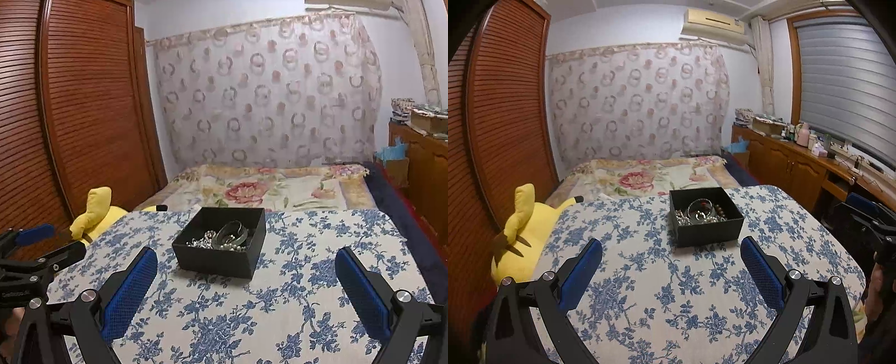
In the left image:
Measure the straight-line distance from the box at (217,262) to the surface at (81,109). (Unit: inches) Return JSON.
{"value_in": 41}
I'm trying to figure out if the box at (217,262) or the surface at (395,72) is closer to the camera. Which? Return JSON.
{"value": "box at (217,262)"}
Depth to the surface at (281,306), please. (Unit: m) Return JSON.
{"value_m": 0.25}
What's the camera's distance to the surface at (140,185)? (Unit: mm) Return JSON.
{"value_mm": 1379}
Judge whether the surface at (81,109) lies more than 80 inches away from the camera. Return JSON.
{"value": false}
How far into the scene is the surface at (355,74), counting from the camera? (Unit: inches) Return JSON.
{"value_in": 64}
